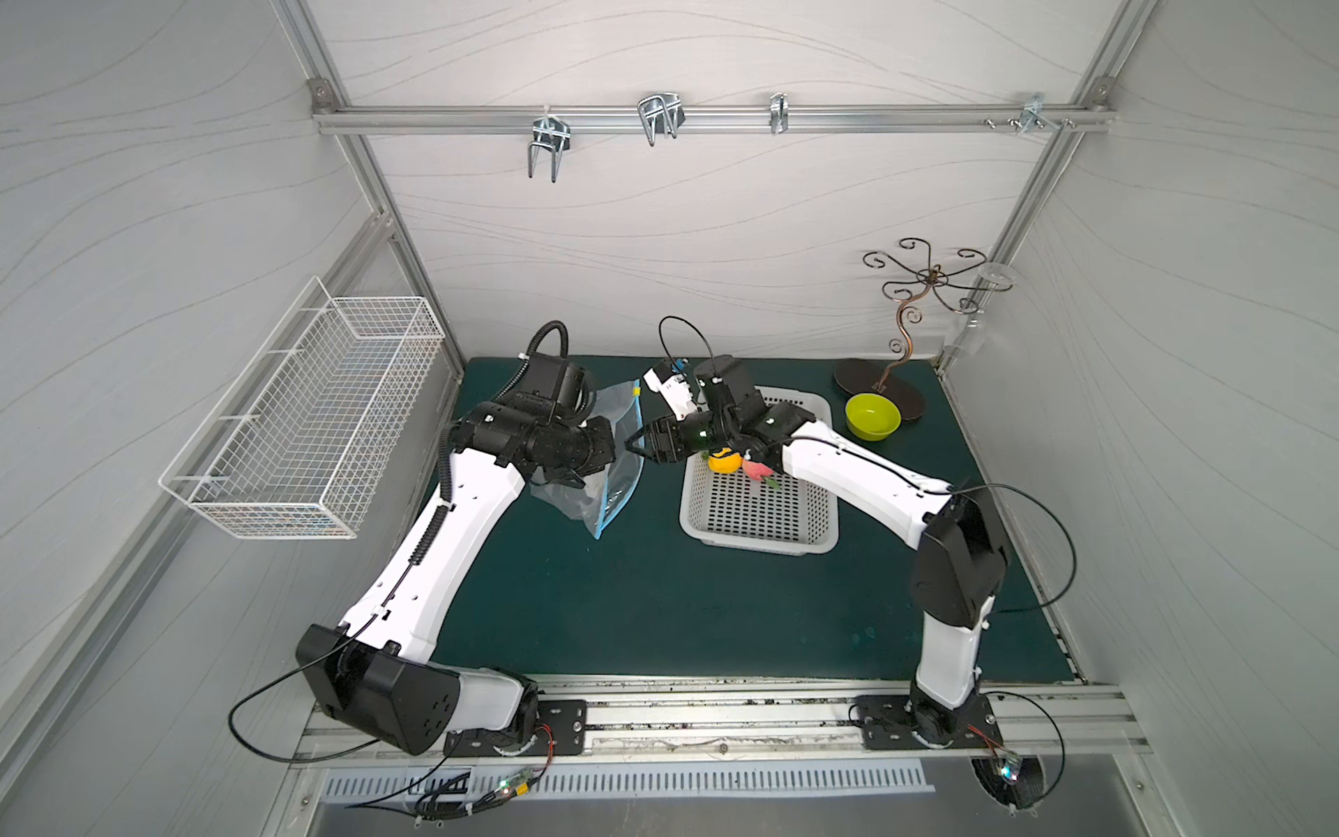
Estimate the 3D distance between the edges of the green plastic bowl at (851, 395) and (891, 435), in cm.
11.7
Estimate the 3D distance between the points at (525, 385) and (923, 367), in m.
1.02
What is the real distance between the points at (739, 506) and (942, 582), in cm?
51.7
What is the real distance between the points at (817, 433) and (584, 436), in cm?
29.2
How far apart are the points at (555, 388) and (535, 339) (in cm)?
7.1
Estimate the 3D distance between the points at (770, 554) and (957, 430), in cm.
52.7
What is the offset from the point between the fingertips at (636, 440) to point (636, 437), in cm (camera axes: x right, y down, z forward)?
0.4, -0.7, -4.7
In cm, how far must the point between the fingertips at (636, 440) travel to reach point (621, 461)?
6.9
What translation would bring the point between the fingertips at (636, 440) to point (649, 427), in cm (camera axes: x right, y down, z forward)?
2.6, -2.4, -8.1
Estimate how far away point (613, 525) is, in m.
0.77
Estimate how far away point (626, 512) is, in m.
0.78
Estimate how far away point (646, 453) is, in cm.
75.3
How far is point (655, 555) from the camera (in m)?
0.92
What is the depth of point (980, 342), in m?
0.99
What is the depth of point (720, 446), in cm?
70.7
